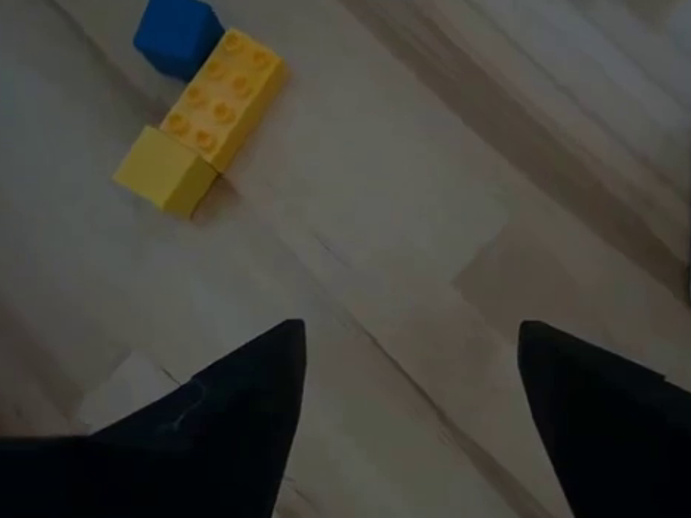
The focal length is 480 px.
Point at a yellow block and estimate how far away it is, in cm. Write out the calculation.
Pixel: (211, 121)
Endpoints: (192, 147), (263, 46)
Apparent size = sqrt((263 - 192)^2 + (147 - 46)^2) = 123 px
Physical size ≈ 6.0 cm
Depth = focal length * physical size / apparent size = 480 * 6.0 / 123 = 23.4 cm
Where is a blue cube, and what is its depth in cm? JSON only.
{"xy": [179, 34], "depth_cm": 22.5}
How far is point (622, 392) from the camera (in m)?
0.070
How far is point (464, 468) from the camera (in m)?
0.230
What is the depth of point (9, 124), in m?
0.253
